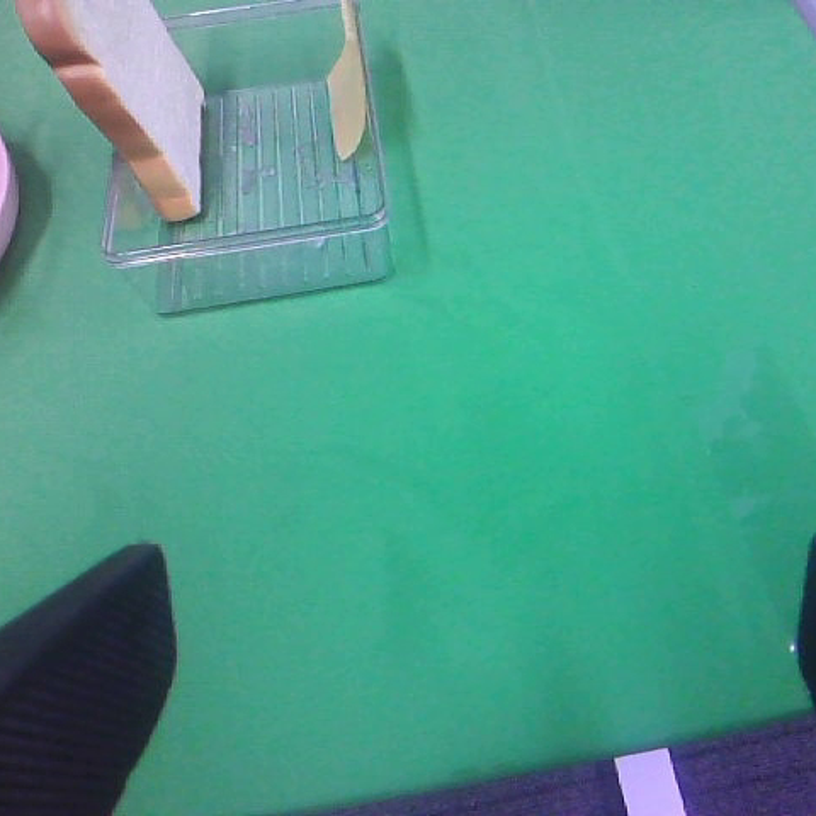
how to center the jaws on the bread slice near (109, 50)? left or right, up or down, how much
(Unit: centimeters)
left: 16.3cm and up: 7.3cm

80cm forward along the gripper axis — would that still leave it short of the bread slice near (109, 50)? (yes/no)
no

